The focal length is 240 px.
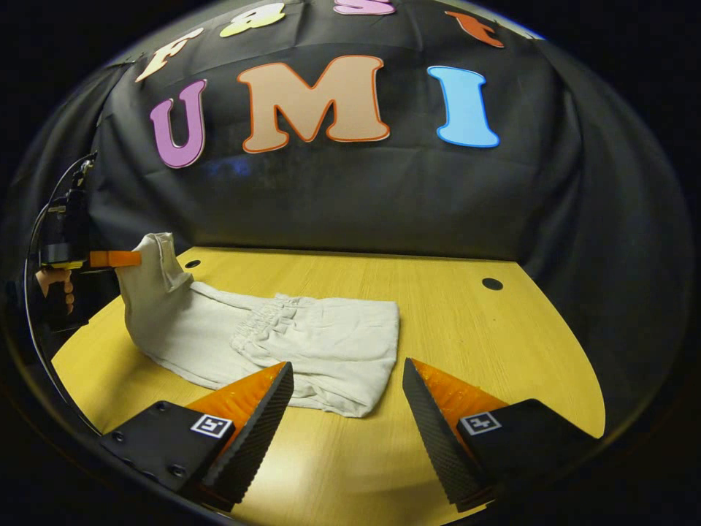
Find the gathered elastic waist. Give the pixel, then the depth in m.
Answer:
(262, 321), 0.346 m

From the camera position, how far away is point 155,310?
332 millimetres

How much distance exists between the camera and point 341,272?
58.4 centimetres

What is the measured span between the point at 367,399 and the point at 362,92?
0.662 meters

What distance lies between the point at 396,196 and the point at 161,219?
81.8cm

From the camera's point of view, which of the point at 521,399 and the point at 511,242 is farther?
the point at 511,242

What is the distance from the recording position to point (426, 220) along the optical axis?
572mm

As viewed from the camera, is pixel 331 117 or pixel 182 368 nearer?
pixel 182 368

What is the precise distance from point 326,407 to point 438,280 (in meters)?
0.400

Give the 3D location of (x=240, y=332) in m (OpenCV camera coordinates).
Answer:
(-0.173, 0.122, 0.324)

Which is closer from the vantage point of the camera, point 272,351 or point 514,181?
point 272,351

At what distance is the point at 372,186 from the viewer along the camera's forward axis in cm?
54.7

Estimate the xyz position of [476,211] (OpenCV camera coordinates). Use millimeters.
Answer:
(324, -152, 527)

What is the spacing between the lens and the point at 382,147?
19.22 inches

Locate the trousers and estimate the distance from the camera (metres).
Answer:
(288,340), 0.330 metres

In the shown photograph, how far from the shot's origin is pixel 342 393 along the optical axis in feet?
0.772

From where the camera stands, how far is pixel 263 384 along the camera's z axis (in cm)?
10.9

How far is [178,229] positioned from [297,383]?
779mm

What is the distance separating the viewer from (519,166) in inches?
16.86
